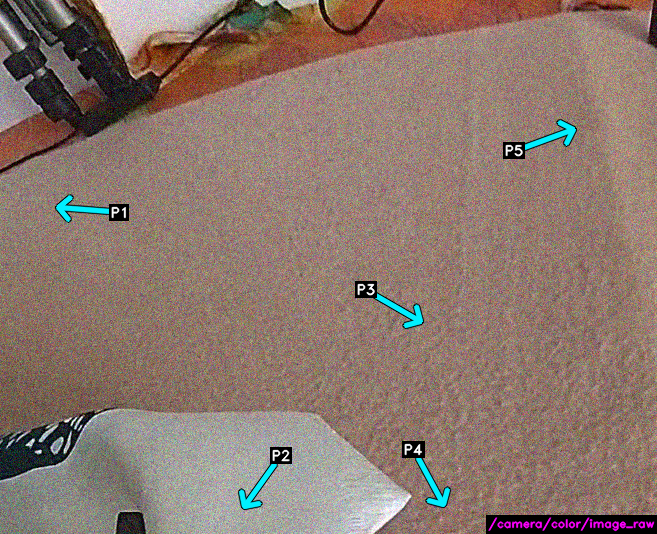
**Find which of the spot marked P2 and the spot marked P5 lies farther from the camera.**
spot marked P5

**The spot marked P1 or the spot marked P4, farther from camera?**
spot marked P1

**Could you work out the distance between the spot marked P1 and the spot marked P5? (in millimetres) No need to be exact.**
299

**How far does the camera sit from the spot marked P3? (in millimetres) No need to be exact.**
205

